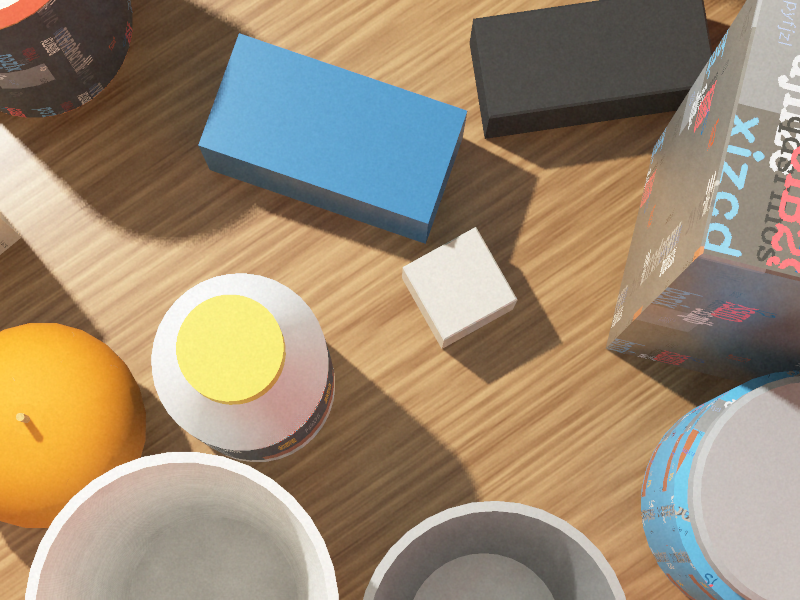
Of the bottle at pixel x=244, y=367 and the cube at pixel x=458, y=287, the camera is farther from the cube.
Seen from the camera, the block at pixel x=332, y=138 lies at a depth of 66.7 cm.
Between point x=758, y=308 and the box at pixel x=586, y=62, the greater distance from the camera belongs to the box at pixel x=586, y=62.
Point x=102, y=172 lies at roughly 70.8 cm from the camera.
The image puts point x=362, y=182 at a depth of 66.5 cm.
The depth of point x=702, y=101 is 57.4 cm.
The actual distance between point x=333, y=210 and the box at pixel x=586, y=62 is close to 9.9 cm.
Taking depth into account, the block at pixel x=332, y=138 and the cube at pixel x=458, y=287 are 6.3 cm apart.
